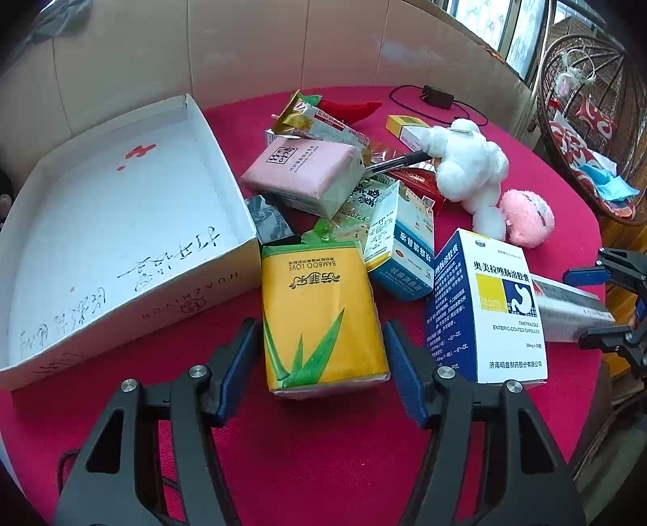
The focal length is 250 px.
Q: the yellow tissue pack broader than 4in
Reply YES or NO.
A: NO
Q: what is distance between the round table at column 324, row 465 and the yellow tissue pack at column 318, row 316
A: Approx. 2.9in
